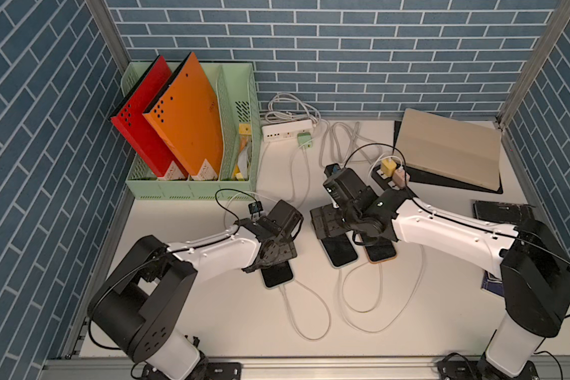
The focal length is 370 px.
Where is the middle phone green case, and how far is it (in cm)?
(338, 254), 90.4 cm
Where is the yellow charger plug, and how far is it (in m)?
(388, 166), 1.024 m
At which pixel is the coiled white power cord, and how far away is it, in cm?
(351, 143), 114.3 cm
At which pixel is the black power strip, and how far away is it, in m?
(387, 181), 1.044 m
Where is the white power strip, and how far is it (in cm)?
(288, 133), 115.7 cm
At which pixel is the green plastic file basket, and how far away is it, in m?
(234, 88), 1.052 m
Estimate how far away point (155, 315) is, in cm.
44.5
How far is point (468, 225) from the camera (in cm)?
53.3
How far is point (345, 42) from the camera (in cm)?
104.7
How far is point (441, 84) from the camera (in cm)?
116.8
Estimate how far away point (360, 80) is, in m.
1.146
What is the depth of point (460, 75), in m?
1.146
